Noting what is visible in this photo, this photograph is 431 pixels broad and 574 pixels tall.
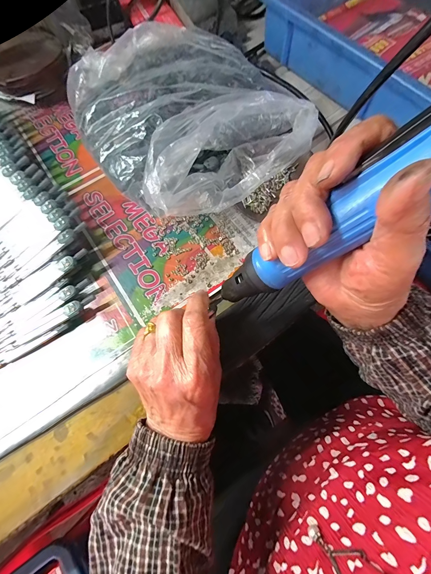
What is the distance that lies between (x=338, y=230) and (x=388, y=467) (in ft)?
0.675

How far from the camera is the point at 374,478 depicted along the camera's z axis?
0.222 meters

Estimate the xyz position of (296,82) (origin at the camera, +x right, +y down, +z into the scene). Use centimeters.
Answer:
(12.7, -32.1, 43.0)

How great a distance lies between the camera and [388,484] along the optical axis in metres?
0.209

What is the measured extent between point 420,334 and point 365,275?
0.086 meters

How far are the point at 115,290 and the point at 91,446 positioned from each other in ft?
0.500

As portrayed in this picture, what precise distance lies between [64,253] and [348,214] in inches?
10.84

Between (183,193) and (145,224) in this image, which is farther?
(145,224)

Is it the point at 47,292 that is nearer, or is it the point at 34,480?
the point at 34,480

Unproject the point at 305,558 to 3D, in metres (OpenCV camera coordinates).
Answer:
(0.072, 0.217, 0.219)

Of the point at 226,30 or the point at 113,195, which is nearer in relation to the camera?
the point at 113,195

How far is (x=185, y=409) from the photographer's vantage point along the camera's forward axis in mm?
202

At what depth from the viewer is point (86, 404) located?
10.18 inches

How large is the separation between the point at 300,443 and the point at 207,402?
0.202m

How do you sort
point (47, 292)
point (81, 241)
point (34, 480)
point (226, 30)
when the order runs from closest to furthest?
point (34, 480), point (47, 292), point (81, 241), point (226, 30)

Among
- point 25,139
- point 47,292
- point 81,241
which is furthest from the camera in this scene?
point 25,139

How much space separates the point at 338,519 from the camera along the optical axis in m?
0.224

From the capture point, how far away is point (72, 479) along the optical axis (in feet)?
0.794

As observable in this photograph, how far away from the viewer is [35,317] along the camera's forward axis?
0.285m

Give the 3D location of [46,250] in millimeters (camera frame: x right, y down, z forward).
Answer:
(-181, -39, 292)

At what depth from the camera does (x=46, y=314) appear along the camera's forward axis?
285 mm

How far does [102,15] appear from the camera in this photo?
0.444 m

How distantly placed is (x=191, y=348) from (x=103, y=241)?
202mm
